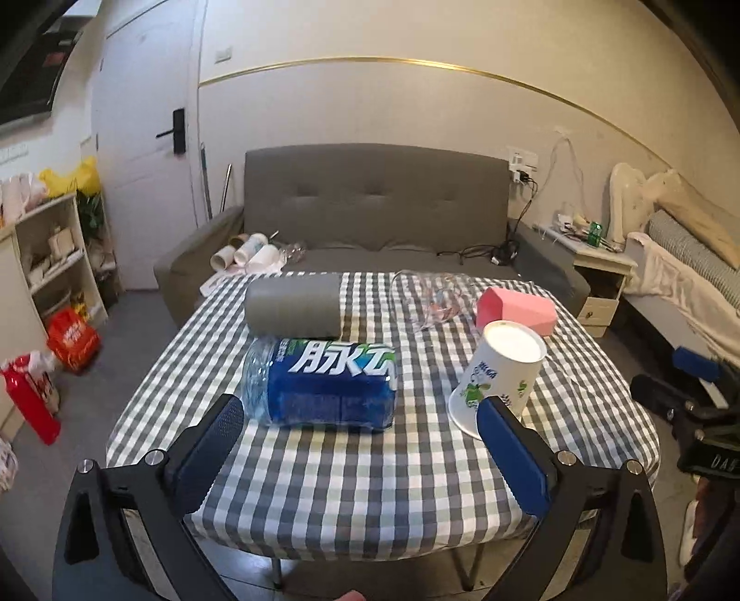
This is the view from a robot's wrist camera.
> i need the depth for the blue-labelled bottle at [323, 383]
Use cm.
Roughly 18.3 cm from the viewpoint.
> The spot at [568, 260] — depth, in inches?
37.8 in or so.
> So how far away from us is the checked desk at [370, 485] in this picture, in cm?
Its depth is about 17.7 cm.
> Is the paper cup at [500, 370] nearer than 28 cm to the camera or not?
Yes.
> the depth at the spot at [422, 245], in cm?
114.0 cm.
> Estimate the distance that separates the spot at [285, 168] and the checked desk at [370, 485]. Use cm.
Somewhere around 118.7 cm.
